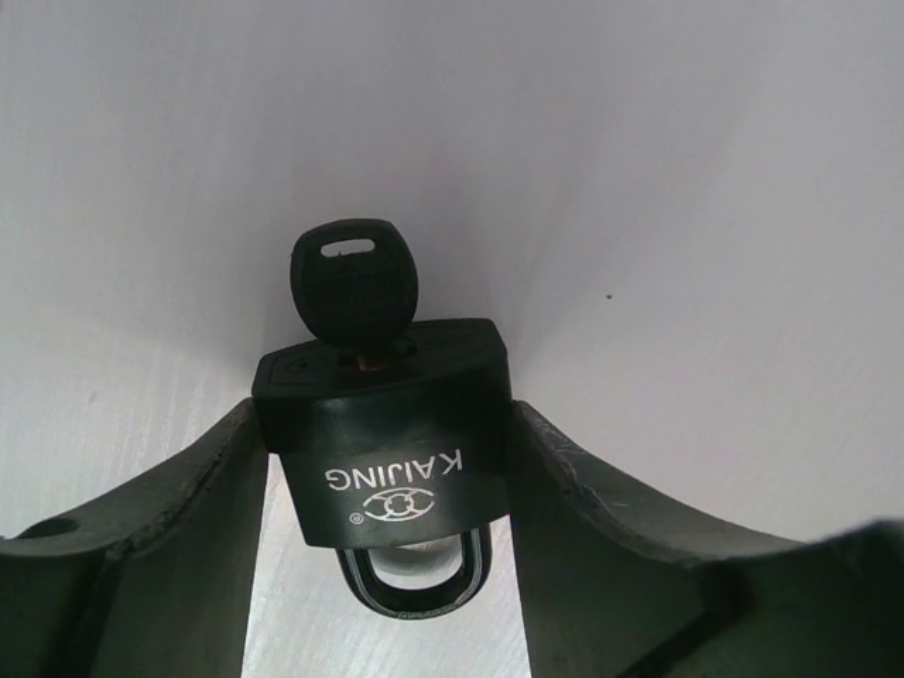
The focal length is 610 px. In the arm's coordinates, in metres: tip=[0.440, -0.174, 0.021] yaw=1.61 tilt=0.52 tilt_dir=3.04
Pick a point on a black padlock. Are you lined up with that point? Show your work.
Black padlock: at (384, 406)
Spot straight below the gripper: (389, 412)
Gap right in the image ≈ -0.001 m
Gap up in the image ≈ 0.013 m
Image right, in the arm's axes = (cos(yaw), sin(yaw)) = (cos(1.61), sin(1.61)) = (-0.039, 0.999)
Image up, in the arm's axes = (-sin(yaw), cos(yaw)) = (-0.999, -0.039)
Move = gap right × image right + gap up × image up = -0.001 × (-0.039, 0.999) + 0.013 × (-0.999, -0.039) = (-0.013, -0.002) m
Goal = tip + move = (0.440, -0.174) + (-0.013, -0.002) = (0.427, -0.176) m
Length of the move = √((-0.013)² + (-0.002)²) = 0.013 m
Lined up (within 0.02 m)? 0.013 < 0.02, so yes
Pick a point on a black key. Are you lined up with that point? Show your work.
Black key: at (352, 257)
Spot straight below the gripper: (389, 412)
Gap right in the image ≈ -0.007 m
Gap up in the image ≈ 0.041 m
Image right, in the arm's axes = (cos(yaw), sin(yaw)) = (cos(1.61), sin(1.61)) = (-0.039, 0.999)
Image up, in the arm's axes = (-sin(yaw), cos(yaw)) = (-0.999, -0.039)
Move = gap right × image right + gap up × image up = -0.007 × (-0.039, 0.999) + 0.041 × (-0.999, -0.039) = (-0.041, -0.009) m
Goal = tip + move = (0.440, -0.174) + (-0.041, -0.009) = (0.399, -0.183) m
Length of the move = √((-0.041)² + (-0.009)²) = 0.042 m
Lined up (within 0.02 m)? 0.042 ≥ 0.02, so no
